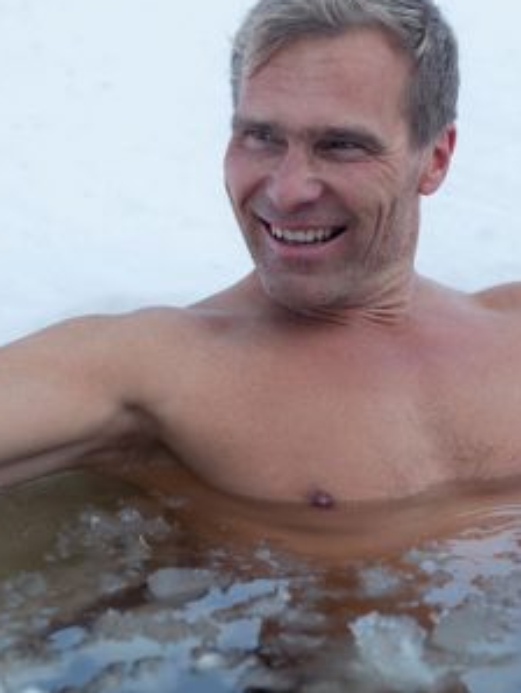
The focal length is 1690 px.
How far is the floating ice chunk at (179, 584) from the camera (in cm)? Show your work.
Endpoints: (146, 586), (213, 581)
Real span ≈ 12.7 cm
Span in pixels = √((213 - 146)² + (586 - 581)²) = 67 px
Depth = focal length × real span / span in pixels = 1690 × 12.7 / 67 = 320.3 cm
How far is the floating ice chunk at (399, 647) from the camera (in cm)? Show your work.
Endpoints: (353, 668), (447, 668)
Real span ≈ 16.3 cm
Span in pixels = 447 - 353 = 94 px
Depth = focal length × real span / span in pixels = 1690 × 16.3 / 94 = 293.1 cm
